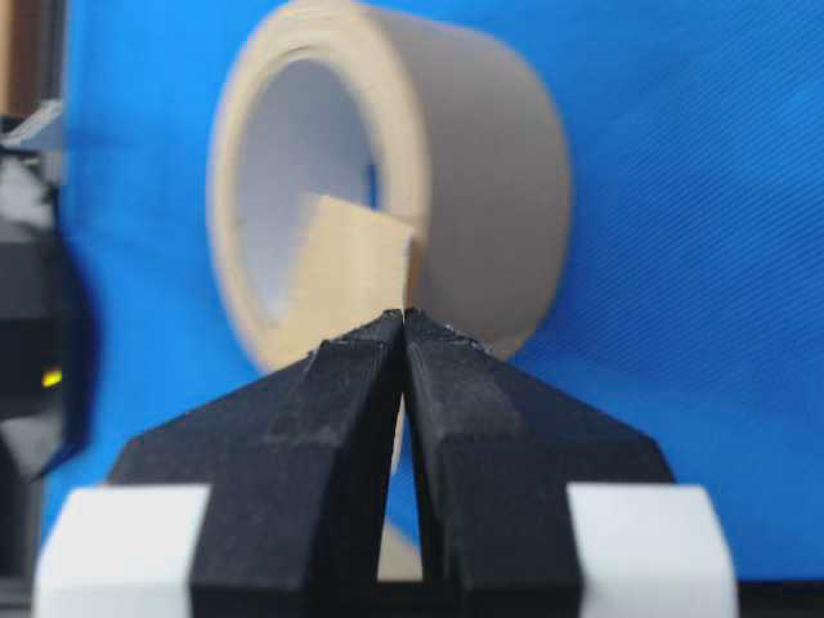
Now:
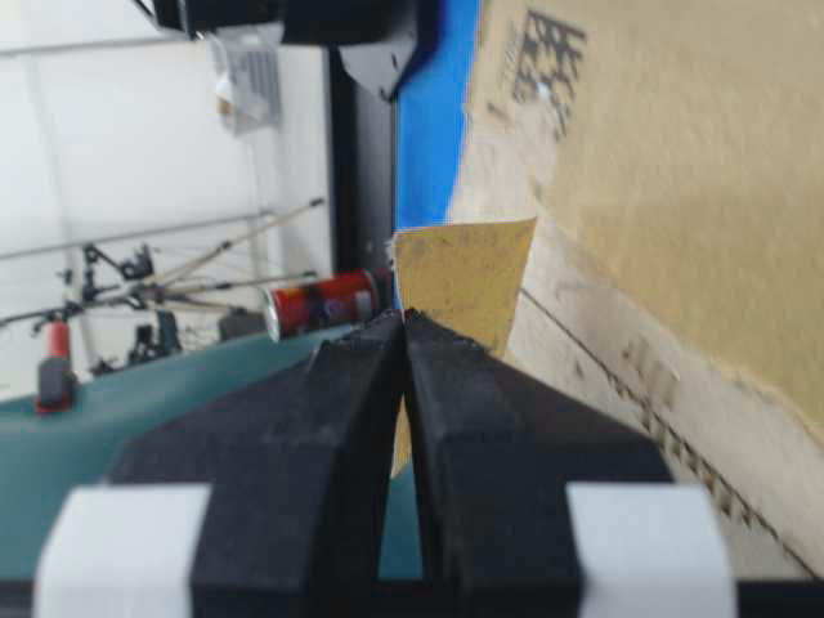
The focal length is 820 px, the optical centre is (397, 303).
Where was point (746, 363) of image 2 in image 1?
out of view
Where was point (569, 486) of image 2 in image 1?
on the gripper
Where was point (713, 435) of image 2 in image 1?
out of view
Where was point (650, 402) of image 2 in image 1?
out of view
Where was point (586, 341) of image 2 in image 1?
out of view
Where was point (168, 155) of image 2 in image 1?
out of view
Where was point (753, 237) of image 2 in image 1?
out of view
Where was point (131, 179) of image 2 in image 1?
out of view
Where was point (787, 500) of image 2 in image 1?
out of view
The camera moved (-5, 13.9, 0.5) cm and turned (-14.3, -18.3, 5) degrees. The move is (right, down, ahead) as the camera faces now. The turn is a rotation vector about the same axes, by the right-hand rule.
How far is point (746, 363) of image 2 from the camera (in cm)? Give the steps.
Same point in image 1: out of view, so can't triangulate
Depth: about 14.7 cm
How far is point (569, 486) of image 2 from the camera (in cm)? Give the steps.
Same point in image 1: it moves with the camera, so can't triangulate
Depth: about 6.9 cm
